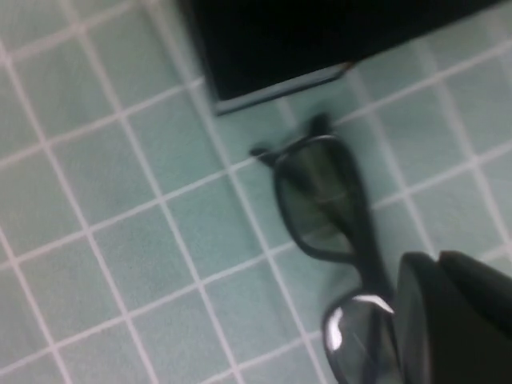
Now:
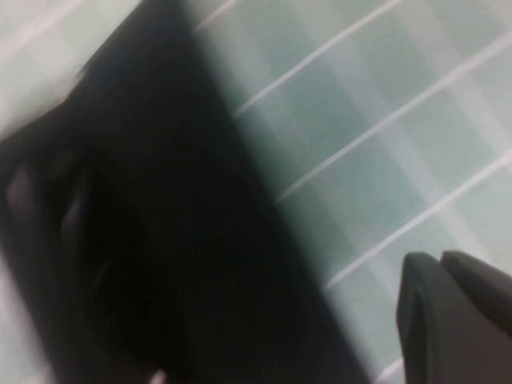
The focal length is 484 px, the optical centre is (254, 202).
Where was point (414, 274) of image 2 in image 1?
on the gripper
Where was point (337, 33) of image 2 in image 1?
out of view
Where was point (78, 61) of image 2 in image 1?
out of view
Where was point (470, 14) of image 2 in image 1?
out of view
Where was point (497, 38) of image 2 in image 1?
out of view
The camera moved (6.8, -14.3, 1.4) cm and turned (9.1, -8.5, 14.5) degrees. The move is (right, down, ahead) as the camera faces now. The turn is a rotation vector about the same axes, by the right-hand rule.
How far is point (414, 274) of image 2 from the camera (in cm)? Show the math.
Same point in image 1: it moves with the camera, so can't triangulate
Estimated depth ≈ 10.2 cm
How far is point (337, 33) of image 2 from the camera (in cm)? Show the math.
Same point in image 1: out of view, so can't triangulate
Estimated depth ≈ 26.0 cm
